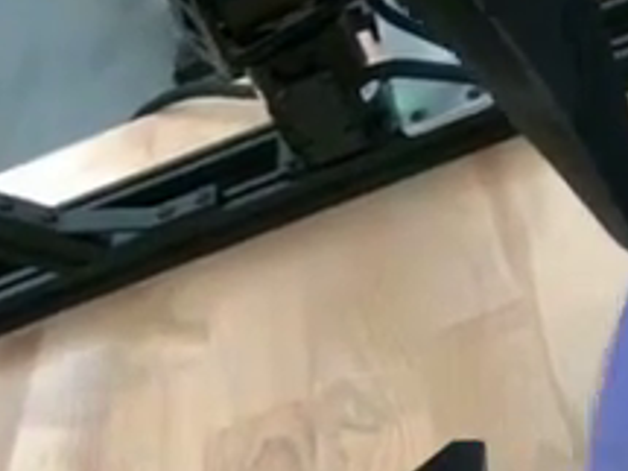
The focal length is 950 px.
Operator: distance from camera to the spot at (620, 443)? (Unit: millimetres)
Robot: About 134 millimetres
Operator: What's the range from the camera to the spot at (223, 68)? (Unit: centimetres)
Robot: About 46.1 centimetres
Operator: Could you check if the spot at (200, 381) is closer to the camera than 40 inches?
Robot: Yes
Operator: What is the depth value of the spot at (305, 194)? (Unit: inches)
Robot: About 19.3 inches
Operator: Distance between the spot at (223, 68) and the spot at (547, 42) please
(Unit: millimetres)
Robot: About 338 millimetres
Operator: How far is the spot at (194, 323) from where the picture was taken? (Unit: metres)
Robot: About 0.463 metres
